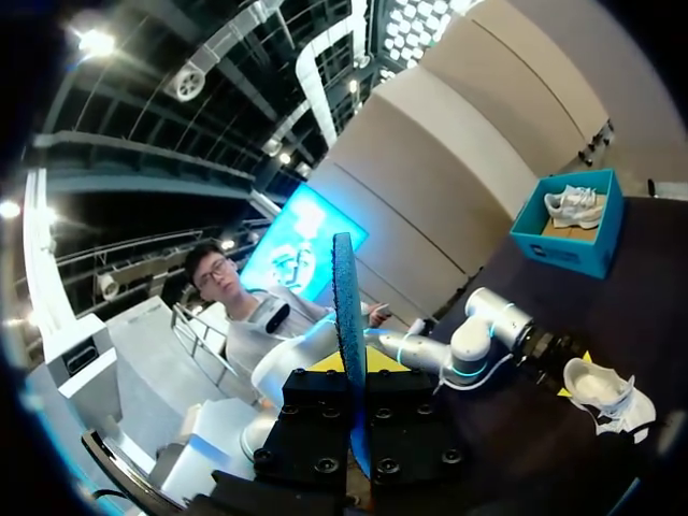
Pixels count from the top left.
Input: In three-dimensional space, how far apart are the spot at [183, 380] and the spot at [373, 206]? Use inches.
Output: roughly 93.5 in
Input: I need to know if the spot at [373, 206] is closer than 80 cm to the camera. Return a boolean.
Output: False
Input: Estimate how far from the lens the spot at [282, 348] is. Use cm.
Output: Maybe 35.5 cm.
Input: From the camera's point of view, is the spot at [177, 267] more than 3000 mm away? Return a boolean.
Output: True
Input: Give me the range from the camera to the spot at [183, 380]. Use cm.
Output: Maybe 139.5 cm.
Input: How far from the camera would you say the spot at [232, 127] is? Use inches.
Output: 170.9 in or so.
